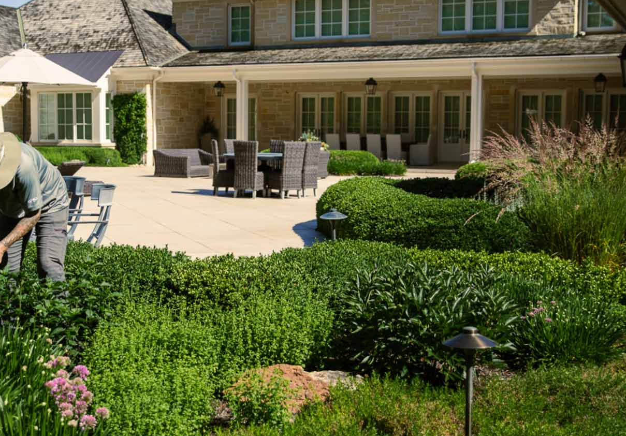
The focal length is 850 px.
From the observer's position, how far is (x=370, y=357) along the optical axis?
17.4ft

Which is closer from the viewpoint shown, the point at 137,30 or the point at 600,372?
the point at 600,372

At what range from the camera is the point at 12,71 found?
40.6 ft

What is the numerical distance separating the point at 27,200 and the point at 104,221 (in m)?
3.54

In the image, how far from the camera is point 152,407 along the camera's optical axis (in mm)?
3892

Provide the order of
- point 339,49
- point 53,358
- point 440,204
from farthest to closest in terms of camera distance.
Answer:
point 339,49 > point 440,204 > point 53,358

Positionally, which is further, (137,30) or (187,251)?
(137,30)

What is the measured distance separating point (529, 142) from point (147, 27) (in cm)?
1240

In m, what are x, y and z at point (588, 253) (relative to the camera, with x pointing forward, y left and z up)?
(7.78, -2.43, -0.32)

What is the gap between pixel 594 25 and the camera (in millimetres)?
22871

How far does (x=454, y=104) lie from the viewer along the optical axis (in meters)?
25.7

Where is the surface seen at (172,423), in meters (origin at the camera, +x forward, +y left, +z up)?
(4.00, 0.66, -0.97)

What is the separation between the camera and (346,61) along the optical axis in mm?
22576

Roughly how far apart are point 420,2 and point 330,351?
20.1 metres

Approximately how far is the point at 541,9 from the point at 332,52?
5.63m

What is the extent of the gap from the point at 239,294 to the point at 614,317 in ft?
8.23

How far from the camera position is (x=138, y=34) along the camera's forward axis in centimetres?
2574

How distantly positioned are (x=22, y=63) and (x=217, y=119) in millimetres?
15250

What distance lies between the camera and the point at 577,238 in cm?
779

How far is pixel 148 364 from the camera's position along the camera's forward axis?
4424 millimetres

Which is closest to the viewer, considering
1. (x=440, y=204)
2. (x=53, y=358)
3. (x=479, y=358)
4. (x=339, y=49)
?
(x=53, y=358)

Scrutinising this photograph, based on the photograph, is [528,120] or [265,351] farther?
[528,120]

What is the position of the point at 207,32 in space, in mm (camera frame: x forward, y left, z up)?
(26611, 3328, 5830)
